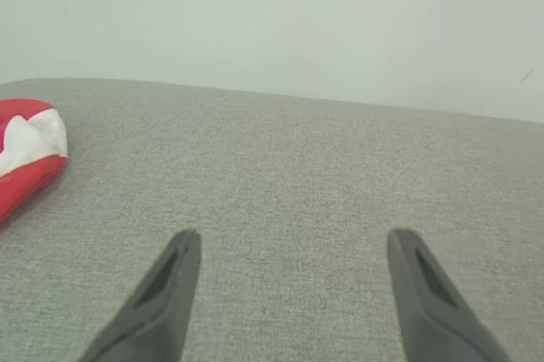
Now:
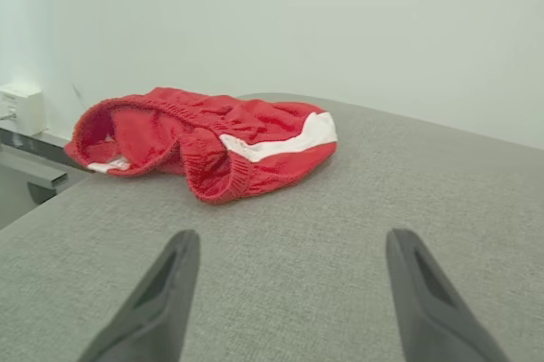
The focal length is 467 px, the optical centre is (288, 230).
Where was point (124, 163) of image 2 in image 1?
out of view
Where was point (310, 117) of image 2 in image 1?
[11, 125]
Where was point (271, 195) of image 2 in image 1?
out of view
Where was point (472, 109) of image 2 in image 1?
[283, 64]
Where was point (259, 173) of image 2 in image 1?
out of view
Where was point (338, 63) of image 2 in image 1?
[116, 30]
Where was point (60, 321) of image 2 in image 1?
out of view
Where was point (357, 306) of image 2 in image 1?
out of view
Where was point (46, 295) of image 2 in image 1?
out of view
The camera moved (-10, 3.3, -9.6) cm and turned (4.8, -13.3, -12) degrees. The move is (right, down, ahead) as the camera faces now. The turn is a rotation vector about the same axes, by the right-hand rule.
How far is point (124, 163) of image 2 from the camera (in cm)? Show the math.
In image 1: out of view, so can't triangulate
Depth ≈ 38.8 cm
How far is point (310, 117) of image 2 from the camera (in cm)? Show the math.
In image 1: (11, 125)
Lens distortion: small
Corrected for the turn = (11, 125) rotated by (-4.8, 13.3, 12) degrees = (165, 135)
Parallax in x = 165 - 310 = -145 px
Pixels from centre = 165 - 288 = -123 px
Depth = (focal length · move right - pixels from centre · move ahead) / parallax = (467 · (-10) - (-123) · (-9.6)) / (-145) = (-4670 - 1180.8) / (-145) = -5850.8 / (-145) = 40.4 cm
